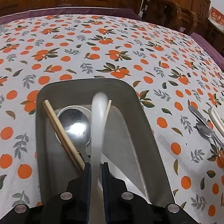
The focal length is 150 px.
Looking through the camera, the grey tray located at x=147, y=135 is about 16.7 centimetres away.
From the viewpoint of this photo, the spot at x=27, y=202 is 12.8 centimetres away.
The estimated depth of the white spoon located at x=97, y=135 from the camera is 14.0 centimetres.
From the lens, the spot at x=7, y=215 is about 4.7 centimetres away.
